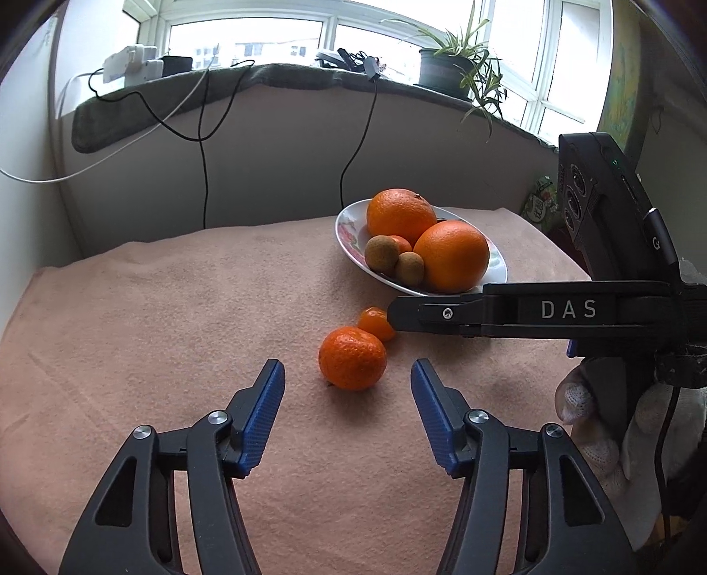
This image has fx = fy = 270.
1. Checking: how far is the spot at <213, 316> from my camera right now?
18.6 centimetres.
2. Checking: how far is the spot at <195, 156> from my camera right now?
31.0 centimetres.
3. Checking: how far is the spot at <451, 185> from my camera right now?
56.0 centimetres.
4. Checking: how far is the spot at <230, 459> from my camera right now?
6.1 centimetres.
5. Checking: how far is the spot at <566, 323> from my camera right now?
6.8 centimetres.
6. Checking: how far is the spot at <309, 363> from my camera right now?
17.4 centimetres.
